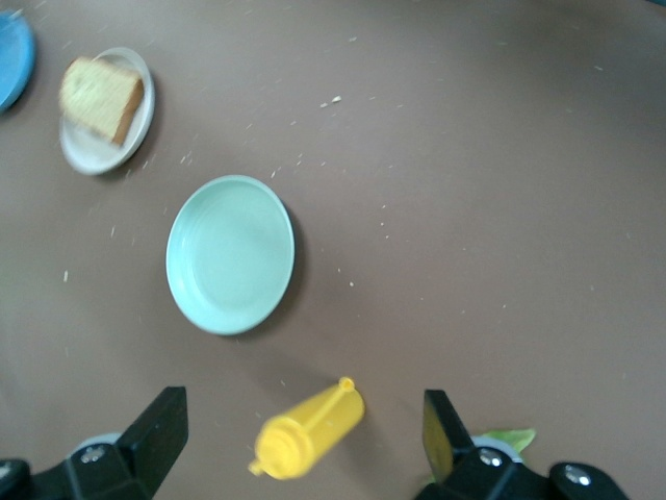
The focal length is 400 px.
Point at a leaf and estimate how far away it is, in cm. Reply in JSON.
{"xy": [518, 438], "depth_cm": 37.8}
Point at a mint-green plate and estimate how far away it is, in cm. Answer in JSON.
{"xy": [230, 247], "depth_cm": 53.0}
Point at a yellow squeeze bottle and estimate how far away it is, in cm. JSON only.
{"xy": [297, 436], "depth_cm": 31.6}
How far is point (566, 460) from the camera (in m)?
0.375
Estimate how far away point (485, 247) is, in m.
0.411
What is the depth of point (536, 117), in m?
0.404
